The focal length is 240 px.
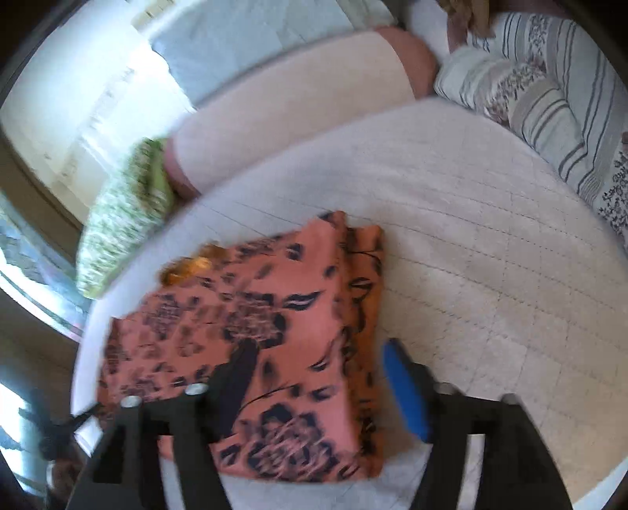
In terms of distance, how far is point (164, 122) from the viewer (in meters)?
0.639

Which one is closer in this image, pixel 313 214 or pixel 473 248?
pixel 473 248

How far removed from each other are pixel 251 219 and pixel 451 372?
0.345 m

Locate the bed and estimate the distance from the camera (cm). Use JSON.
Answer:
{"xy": [490, 255], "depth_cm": 18.5}

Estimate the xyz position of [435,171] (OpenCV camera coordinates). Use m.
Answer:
(0.154, -0.133, 0.268)

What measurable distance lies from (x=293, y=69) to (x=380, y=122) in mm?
241

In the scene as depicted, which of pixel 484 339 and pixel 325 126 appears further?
pixel 325 126

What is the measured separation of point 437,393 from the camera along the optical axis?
71 mm

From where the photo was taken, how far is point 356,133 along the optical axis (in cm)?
41.0

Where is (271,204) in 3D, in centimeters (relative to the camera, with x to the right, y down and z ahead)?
(-7.5, -11.3, 37.7)

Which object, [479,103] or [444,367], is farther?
[479,103]

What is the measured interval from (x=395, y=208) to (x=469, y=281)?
12.2cm

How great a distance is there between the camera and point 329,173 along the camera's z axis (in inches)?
14.16

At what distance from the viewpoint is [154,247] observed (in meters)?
0.519

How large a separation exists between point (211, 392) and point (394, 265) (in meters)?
0.195

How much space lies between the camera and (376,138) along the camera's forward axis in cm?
37.0

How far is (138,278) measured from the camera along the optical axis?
467 mm

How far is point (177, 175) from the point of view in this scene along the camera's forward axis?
55.3 centimetres

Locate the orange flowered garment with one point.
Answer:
(255,334)

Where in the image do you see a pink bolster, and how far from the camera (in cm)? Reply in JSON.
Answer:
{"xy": [298, 110], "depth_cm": 44.4}
